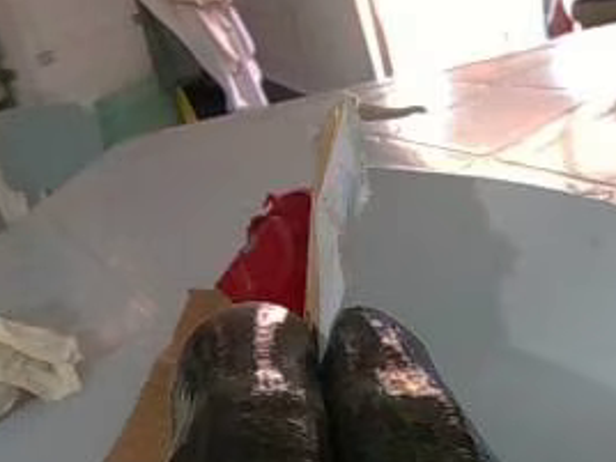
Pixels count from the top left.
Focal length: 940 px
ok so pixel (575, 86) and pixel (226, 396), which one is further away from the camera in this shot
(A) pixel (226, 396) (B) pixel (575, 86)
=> B
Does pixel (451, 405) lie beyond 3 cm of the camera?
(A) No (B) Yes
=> B
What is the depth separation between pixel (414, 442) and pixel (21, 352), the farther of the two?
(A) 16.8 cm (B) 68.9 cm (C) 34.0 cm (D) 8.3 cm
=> C
